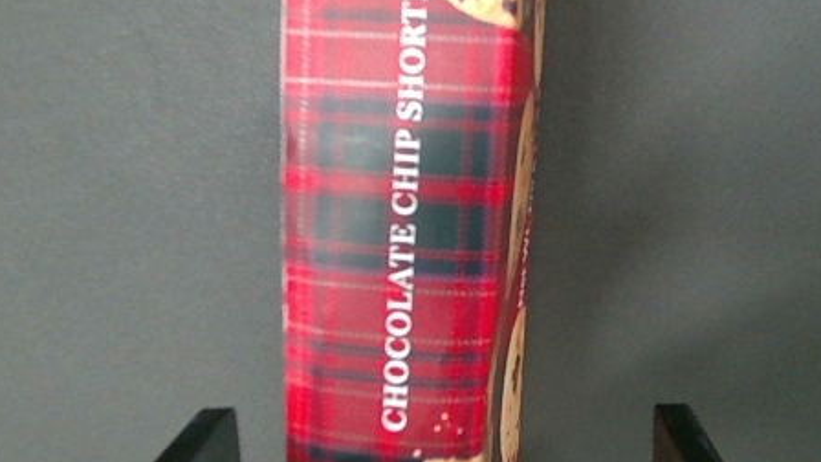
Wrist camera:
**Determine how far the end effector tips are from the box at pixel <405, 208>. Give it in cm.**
approx. 6.6 centimeters

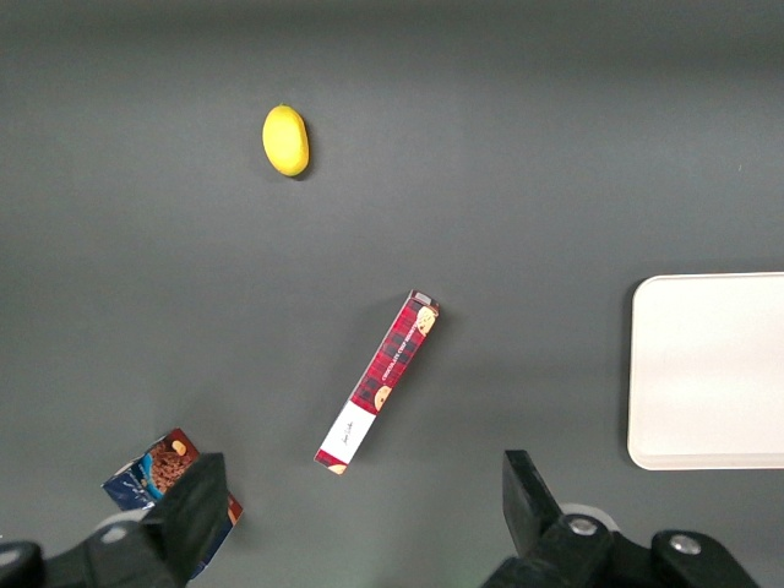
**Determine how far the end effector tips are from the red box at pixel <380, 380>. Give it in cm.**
approx. 40.1 centimeters

